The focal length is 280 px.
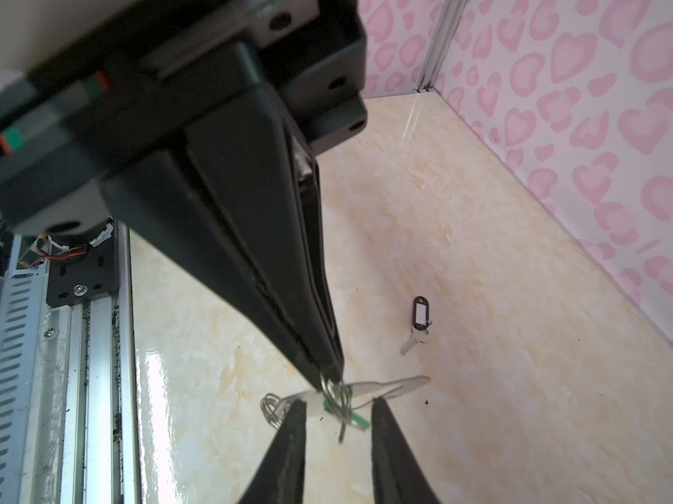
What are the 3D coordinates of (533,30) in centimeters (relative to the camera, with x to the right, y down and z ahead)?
(37.3, -39.2, 53.3)

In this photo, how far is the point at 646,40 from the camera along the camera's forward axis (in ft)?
1.33

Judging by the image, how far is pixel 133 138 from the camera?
0.207 feet

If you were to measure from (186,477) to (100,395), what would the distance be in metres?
0.12

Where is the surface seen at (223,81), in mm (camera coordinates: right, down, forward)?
(-24, -34, 61)

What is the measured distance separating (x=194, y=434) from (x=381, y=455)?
0.30 metres

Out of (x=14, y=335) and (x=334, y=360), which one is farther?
(x=14, y=335)

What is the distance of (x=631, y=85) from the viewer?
0.43 m

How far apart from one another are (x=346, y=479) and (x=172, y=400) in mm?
201

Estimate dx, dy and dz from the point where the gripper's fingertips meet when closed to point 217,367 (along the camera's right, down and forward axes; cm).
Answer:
(-13.8, 7.5, 23.5)

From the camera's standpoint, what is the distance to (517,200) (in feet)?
1.83

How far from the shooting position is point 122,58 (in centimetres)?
6.2

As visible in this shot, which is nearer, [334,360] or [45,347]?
[334,360]

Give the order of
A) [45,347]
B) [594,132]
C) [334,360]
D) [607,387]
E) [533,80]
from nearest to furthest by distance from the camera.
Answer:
1. [334,360]
2. [45,347]
3. [607,387]
4. [594,132]
5. [533,80]

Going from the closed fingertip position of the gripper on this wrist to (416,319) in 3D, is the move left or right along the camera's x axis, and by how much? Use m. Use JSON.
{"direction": "right", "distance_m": 0.111}

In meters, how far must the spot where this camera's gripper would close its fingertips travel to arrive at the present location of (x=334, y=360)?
0.02

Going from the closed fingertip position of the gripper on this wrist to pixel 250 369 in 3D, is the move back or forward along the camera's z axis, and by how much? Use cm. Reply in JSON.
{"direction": "forward", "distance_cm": 23.9}

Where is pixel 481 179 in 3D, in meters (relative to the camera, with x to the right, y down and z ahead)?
(0.297, -0.139, 0.576)

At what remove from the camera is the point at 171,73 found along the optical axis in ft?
0.21

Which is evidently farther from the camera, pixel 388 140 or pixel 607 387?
pixel 388 140

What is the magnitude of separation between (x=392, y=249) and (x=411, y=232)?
0.05 m

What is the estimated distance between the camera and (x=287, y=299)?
0.08 m

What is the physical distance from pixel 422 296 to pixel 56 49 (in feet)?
1.35

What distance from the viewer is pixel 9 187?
0.07 meters

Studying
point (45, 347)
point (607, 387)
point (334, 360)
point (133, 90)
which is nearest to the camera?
point (133, 90)

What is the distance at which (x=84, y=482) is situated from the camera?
0.26 metres
